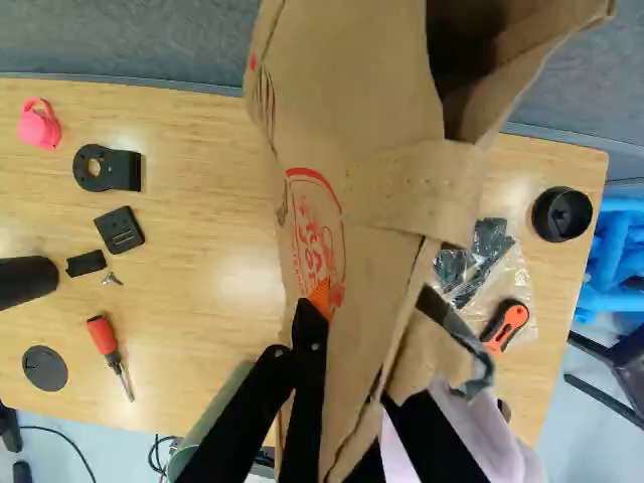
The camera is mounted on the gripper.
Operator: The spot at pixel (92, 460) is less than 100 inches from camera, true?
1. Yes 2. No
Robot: 1
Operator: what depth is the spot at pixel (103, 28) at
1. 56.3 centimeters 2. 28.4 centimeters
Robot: 2
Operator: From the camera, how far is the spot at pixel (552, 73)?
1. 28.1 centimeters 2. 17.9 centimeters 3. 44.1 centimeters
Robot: 1
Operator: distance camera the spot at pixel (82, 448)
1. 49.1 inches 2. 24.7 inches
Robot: 1
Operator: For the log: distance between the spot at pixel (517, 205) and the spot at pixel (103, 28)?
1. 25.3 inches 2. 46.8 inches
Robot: 1
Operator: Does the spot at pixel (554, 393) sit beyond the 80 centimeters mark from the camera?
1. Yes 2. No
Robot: 1
